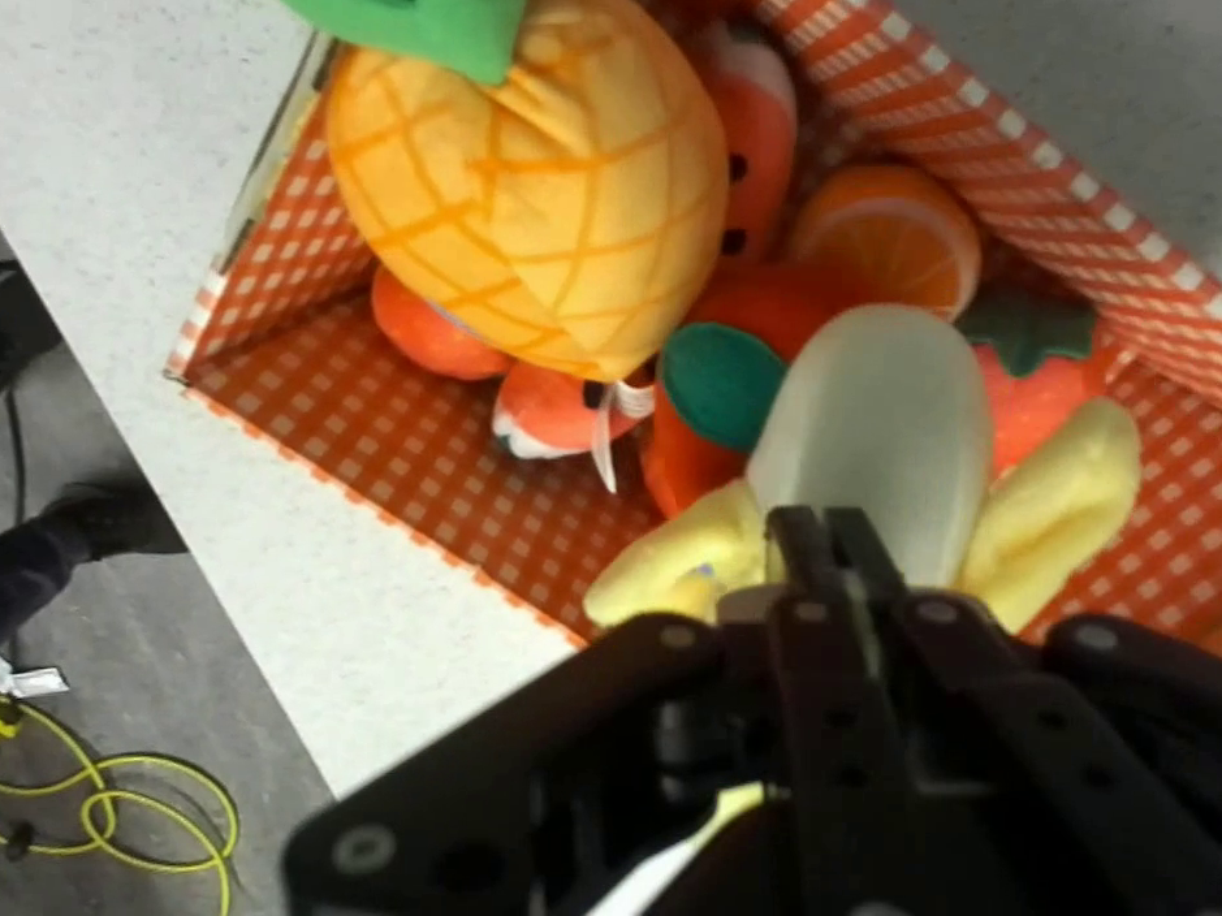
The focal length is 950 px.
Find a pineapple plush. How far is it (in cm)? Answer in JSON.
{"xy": [530, 189], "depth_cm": 18.0}
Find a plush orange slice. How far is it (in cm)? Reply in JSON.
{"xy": [894, 233], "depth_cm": 24.6}
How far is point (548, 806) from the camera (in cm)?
9.6
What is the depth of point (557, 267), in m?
0.187
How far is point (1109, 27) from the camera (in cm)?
27.7
